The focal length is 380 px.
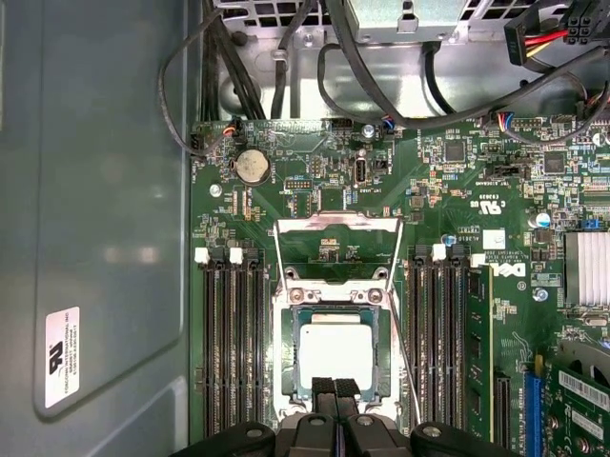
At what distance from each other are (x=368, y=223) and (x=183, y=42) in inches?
5.83

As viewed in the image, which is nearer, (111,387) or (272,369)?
(111,387)

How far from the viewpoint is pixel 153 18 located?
7.54 inches

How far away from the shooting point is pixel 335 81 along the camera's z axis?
246 mm

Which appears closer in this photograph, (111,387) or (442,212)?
(111,387)

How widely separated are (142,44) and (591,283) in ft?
0.889

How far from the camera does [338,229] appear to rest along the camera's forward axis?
22.7 centimetres

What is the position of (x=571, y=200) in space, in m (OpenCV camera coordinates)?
(0.158, -0.020, 0.221)

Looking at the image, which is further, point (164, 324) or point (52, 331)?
point (164, 324)

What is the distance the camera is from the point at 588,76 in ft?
0.746

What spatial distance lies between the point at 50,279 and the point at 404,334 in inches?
7.12

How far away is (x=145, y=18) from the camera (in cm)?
18.2

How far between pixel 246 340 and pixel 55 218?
13.7 cm

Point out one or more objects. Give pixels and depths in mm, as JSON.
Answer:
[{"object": "cpu cover", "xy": [339, 221], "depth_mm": 225}, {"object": "green board", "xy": [315, 181], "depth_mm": 232}]

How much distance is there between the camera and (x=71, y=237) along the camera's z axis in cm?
12.9

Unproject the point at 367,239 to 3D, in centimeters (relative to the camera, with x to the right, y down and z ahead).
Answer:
(3.8, 0.4, 22.8)

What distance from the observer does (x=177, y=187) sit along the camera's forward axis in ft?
0.736

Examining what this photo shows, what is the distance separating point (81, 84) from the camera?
0.435 feet
